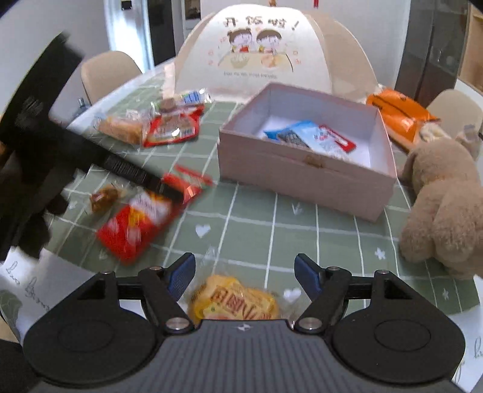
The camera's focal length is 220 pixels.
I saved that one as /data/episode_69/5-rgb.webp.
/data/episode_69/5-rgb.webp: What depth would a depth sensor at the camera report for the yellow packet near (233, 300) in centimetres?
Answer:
Seen from the camera, the yellow packet near (233, 300) lies at a depth of 13.6 cm.
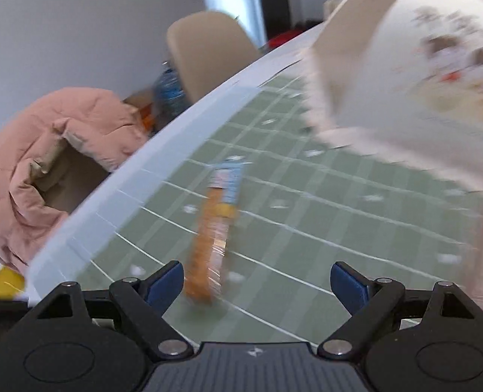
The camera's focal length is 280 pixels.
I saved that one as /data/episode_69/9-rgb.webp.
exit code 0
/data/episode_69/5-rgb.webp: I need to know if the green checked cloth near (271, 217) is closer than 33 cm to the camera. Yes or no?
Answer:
Yes.
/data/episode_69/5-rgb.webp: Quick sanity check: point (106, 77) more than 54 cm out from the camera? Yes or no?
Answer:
Yes.
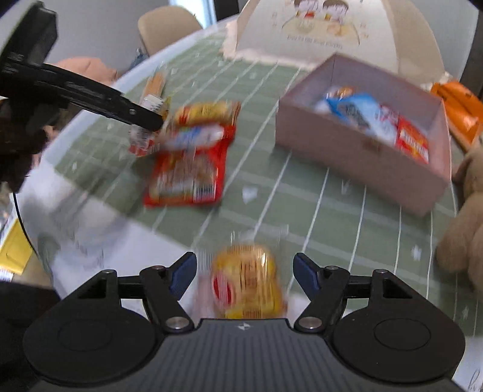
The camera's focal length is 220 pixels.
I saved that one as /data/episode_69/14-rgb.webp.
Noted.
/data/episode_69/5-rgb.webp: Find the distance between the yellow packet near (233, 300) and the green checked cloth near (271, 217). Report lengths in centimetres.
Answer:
distance from the yellow packet near (233, 300) to the green checked cloth near (271, 217) is roughly 11.8 cm
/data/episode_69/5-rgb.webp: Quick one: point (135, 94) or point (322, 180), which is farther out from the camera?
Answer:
Ranking point (322, 180) and point (135, 94) by depth, the farther comes out as point (135, 94).
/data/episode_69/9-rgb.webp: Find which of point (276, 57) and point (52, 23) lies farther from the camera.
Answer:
Looking at point (276, 57) and point (52, 23), the one further back is point (52, 23).
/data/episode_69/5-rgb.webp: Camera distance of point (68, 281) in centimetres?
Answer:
The estimated depth of point (68, 281) from the camera is 17.3 cm.
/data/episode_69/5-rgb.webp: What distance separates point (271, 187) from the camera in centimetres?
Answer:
Along the camera's viewing axis, point (271, 187) is 25.7 cm out.
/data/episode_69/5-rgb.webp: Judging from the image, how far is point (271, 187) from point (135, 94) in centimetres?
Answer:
Measured point to point, point (271, 187) and point (135, 94) are 50.7 cm apart.
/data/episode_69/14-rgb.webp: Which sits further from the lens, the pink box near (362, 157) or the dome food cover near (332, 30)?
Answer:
Of the dome food cover near (332, 30) and the pink box near (362, 157), the camera is farther from the dome food cover.
